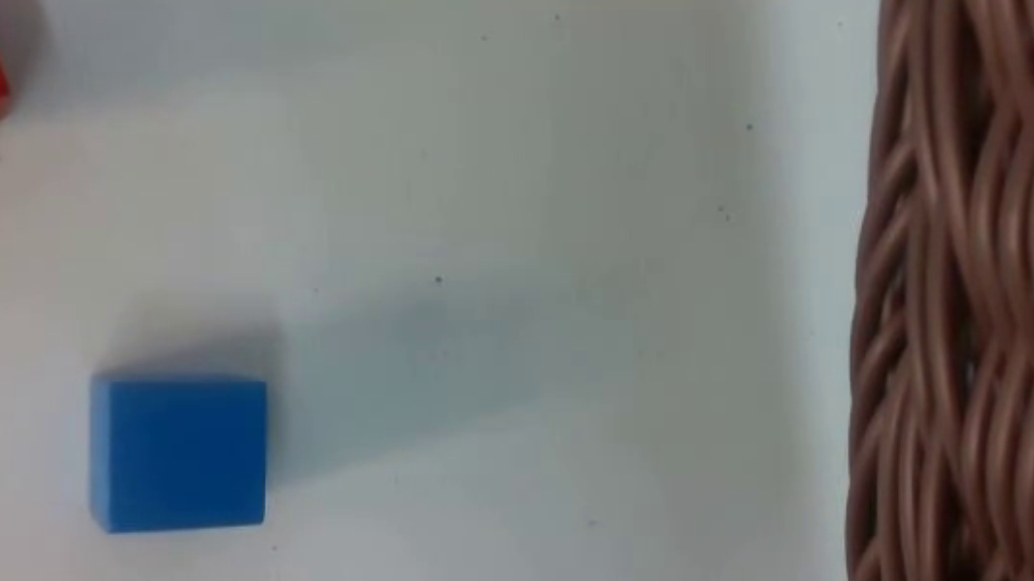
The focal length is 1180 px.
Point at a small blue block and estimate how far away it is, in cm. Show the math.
Pixel: (177, 442)
Edge pixels: (91, 453), (266, 453)
Size in pixels = 266 − 91 = 175 px
Physical size ≈ 3.2 cm
Distance = focal length × physical size ÷ size in pixels = 1180 × 3.2 ÷ 175 = 21.6 cm
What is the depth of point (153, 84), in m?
0.25
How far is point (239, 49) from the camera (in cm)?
25.7
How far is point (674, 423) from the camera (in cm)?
31.0
